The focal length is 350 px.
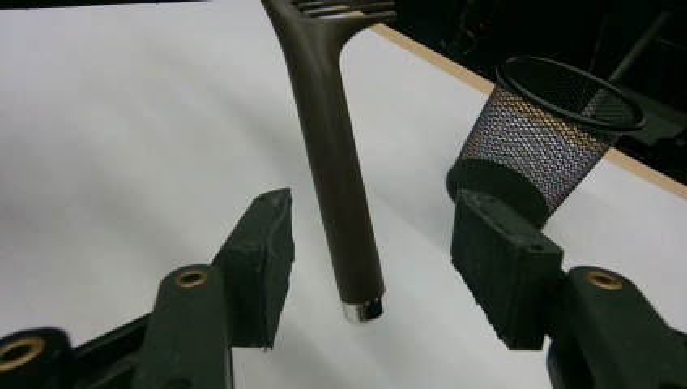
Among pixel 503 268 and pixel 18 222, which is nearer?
pixel 503 268

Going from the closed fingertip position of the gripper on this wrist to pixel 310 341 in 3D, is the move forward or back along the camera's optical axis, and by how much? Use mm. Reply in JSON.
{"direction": "forward", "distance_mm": 63}

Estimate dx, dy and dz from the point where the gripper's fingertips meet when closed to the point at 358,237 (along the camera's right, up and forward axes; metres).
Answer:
(-0.003, -0.010, 0.019)

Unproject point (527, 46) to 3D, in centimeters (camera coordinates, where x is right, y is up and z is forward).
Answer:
(86.9, 69.5, 164.7)

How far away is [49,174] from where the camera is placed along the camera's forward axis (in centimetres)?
21.7

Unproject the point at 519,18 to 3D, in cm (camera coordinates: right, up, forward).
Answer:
(82.7, 82.1, 163.9)

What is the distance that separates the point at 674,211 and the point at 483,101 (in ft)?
0.69

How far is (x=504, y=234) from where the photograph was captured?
7.7 cm

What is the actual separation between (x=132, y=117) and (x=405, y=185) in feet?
0.72

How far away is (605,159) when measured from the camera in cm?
36.8

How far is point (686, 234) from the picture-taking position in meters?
0.30

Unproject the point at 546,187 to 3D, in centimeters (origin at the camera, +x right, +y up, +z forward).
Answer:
(13.3, 0.4, 22.8)

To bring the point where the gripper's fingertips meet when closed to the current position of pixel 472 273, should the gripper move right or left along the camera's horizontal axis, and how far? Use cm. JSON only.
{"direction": "right", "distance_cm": 2.5}

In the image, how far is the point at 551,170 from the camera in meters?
0.22

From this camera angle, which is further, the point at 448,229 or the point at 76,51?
the point at 76,51

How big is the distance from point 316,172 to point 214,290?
0.242 feet

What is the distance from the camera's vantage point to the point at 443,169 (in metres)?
0.30

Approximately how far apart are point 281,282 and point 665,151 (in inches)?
41.92

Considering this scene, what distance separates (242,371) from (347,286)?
71 mm

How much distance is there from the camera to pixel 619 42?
4.429 feet

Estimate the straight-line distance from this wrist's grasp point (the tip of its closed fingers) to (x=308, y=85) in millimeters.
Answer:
52

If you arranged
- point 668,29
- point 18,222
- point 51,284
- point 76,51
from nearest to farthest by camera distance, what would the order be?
point 51,284 < point 18,222 < point 76,51 < point 668,29

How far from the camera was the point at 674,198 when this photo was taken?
340mm

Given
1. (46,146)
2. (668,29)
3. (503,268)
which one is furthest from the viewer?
(668,29)

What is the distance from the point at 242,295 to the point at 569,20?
6.109 feet

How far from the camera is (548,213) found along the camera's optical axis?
0.25m

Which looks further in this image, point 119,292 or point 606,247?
point 606,247
